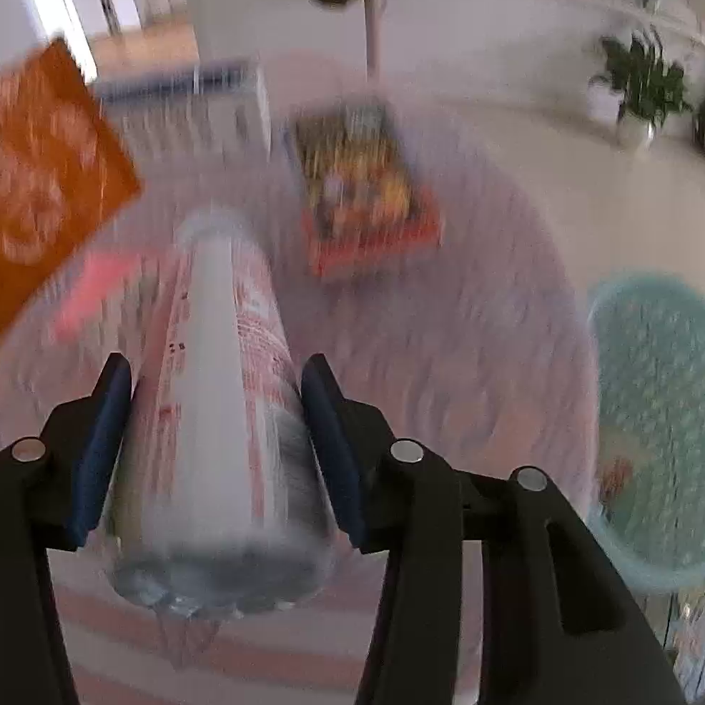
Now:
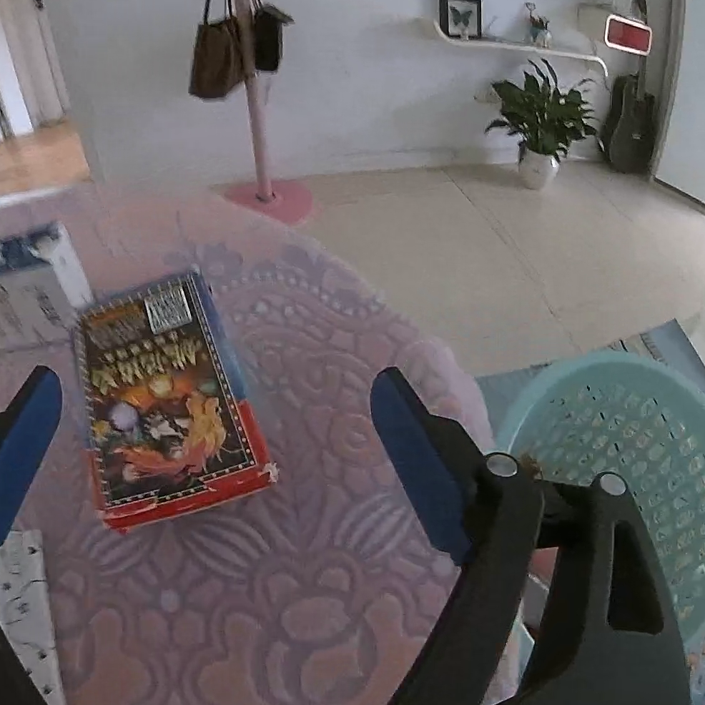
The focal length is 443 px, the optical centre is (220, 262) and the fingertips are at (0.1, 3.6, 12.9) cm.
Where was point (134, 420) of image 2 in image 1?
[340, 190]
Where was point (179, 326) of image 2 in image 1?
[372, 134]
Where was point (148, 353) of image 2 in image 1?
[349, 148]
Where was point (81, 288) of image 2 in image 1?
[267, 118]
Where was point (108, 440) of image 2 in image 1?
[321, 202]
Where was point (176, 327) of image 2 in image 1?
[369, 135]
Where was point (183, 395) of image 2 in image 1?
[377, 178]
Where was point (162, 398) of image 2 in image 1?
[361, 179]
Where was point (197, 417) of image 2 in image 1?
[388, 192]
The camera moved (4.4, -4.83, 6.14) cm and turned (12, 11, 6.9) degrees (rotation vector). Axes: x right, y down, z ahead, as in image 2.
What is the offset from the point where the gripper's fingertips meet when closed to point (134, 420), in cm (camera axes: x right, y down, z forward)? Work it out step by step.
Same point in image 1: (340, 190)
Lens distortion: too large to triangulate
Estimated depth ≈ 13.9 cm
Right of the camera ≈ -2.9 cm
Down from the camera ≈ 5.3 cm
From the fingertips = (right, down, depth) - fingertips = (-2.9, 5.3, 13.9) - (0.1, 3.6, 12.9) = (-3.0, 1.7, 1.0) cm
Between the fingers? no
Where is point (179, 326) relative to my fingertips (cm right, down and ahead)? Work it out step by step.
Same point in image 1: (372, 134)
Lens distortion: too large to triangulate
Estimated depth ≈ 16.2 cm
Right of the camera = (x - centre x) · depth / focal length = (179 - 220) · 16.2 / 443 = -1.5 cm
Down from the camera = (y - centre y) · depth / focal length = (326 - 262) · 16.2 / 443 = 2.3 cm
From the fingertips = (right, down, depth) - fingertips = (-1.5, 2.3, 16.2) - (0.1, 3.6, 12.9) = (-1.6, -1.3, 3.3) cm
Between the fingers? no
